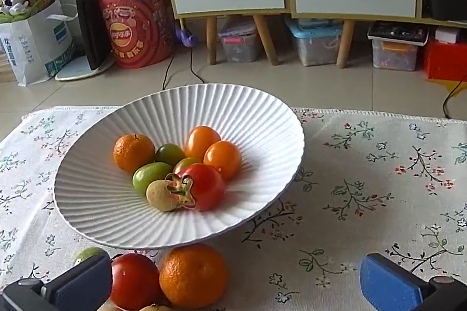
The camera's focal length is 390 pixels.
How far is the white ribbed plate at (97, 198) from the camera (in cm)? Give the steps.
Physical size: about 20.1 cm
Edge pixels: (55, 198), (303, 134)
Apparent size = sqrt((303 - 55)^2 + (198 - 134)^2) = 256 px
Distance = focal length * physical size / apparent size = 390 * 20.1 / 256 = 30.6 cm
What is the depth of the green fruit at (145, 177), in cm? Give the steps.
Physical size: about 3.2 cm
Edge pixels: (134, 188), (163, 162)
Apparent size = sqrt((163 - 134)^2 + (188 - 162)^2) = 39 px
Distance = focal length * physical size / apparent size = 390 * 3.2 / 39 = 32.0 cm
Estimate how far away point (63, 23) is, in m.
1.463
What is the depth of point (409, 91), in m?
1.011
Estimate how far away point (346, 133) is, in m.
0.352
